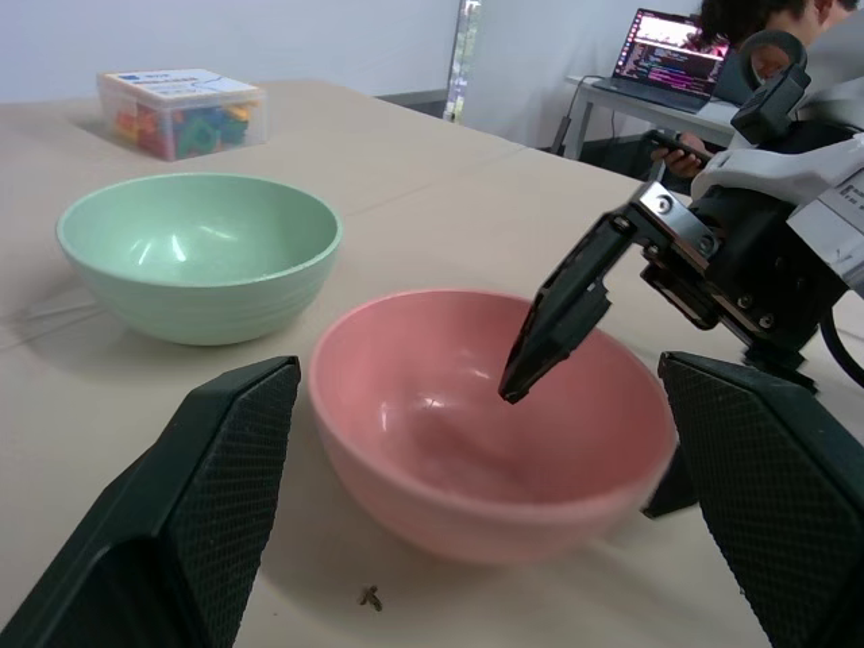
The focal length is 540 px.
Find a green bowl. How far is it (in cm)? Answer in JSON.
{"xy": [196, 257], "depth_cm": 33.3}
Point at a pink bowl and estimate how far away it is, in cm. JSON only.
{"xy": [478, 478], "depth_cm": 22.4}
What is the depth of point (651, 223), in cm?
17.8
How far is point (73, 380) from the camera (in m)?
0.246
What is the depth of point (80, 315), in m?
0.285
